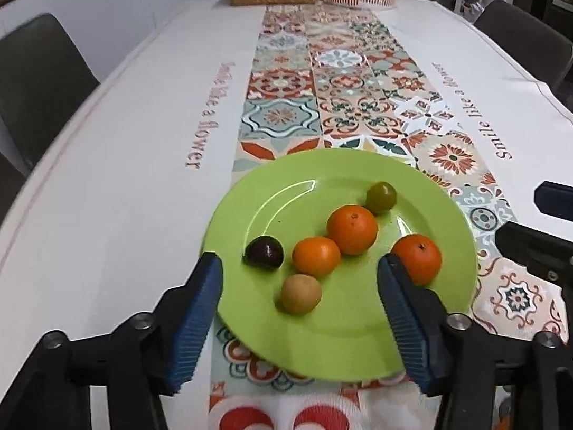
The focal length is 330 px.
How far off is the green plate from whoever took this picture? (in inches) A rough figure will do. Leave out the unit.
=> 11
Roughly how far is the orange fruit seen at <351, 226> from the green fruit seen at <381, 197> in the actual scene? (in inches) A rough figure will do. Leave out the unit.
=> 2
